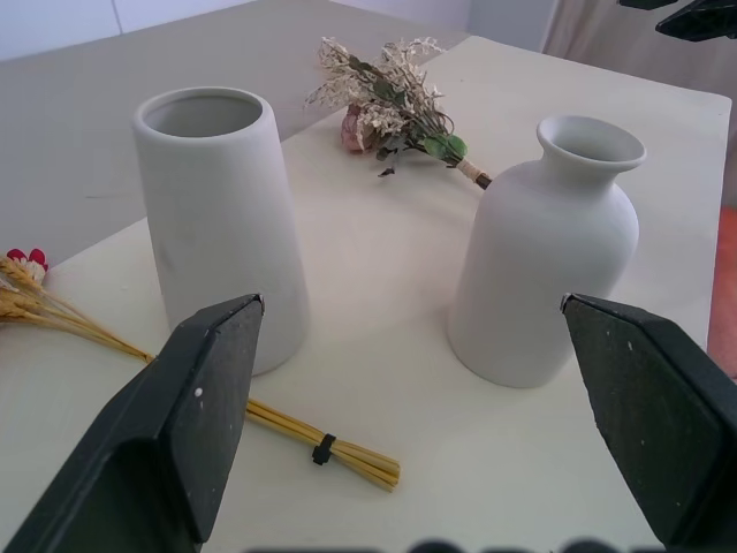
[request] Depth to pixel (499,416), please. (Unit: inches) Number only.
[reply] 9.6
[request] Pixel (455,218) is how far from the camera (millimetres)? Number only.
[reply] 378
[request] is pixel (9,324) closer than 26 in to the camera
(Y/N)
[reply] Y
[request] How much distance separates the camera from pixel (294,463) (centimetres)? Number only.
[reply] 22.1
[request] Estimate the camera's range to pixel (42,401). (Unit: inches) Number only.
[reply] 9.3
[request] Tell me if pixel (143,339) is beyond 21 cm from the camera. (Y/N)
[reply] Y
